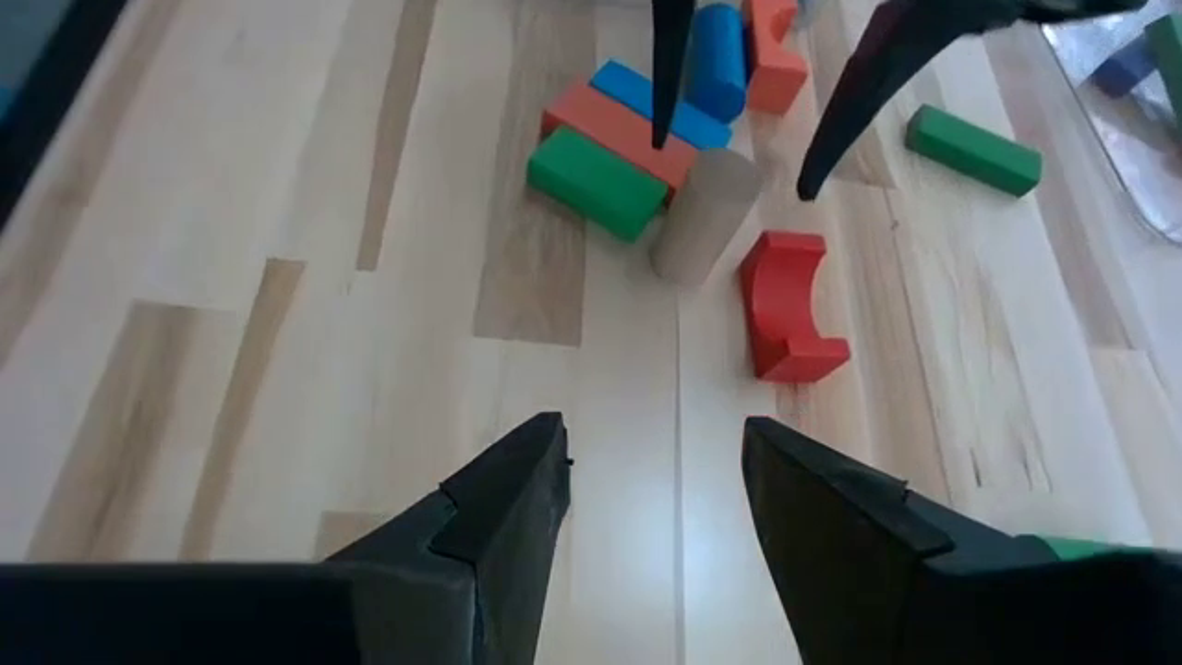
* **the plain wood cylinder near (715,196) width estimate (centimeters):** 2.8
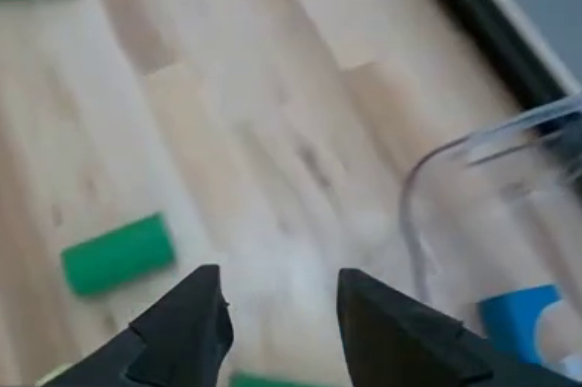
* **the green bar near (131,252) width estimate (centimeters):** 2.8
